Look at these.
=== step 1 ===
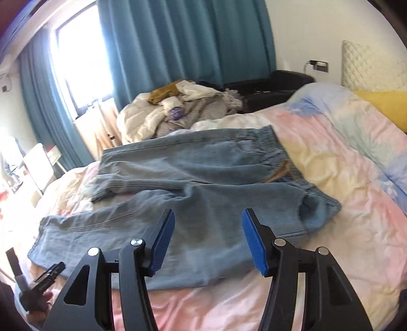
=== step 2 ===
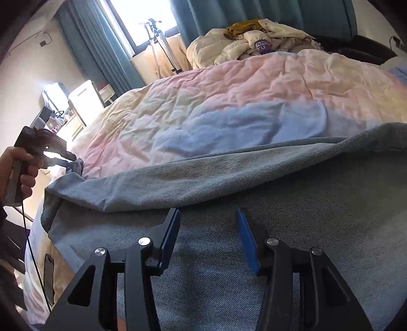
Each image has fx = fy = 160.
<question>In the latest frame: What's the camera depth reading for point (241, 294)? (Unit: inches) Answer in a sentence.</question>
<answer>The camera is separated from point (241, 294) by 3.4 inches.</answer>
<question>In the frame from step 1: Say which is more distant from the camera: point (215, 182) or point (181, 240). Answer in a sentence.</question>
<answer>Checking point (215, 182) against point (181, 240), the farther from the camera turns out to be point (215, 182).</answer>
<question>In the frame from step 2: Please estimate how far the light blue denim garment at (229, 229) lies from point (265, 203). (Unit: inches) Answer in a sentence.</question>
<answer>The segment joining the light blue denim garment at (229, 229) and point (265, 203) has a length of 1.6 inches.</answer>
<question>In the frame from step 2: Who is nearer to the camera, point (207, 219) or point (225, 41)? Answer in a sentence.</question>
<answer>Weighing point (207, 219) against point (225, 41) for camera distance, the nearer is point (207, 219).</answer>
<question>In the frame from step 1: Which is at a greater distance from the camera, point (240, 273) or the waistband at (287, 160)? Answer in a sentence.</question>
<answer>Of point (240, 273) and the waistband at (287, 160), the one with the larger depth is the waistband at (287, 160).</answer>
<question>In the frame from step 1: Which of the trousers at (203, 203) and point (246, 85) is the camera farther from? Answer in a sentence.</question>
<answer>Seen from the camera, of the trousers at (203, 203) and point (246, 85) the further one is point (246, 85).</answer>
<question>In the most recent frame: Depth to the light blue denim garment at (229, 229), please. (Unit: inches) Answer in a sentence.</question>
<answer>From where the picture was taken, the light blue denim garment at (229, 229) is about 5.0 inches away.</answer>
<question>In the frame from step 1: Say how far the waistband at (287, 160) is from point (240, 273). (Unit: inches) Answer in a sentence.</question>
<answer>The distance from the waistband at (287, 160) to point (240, 273) is 11.4 inches.</answer>
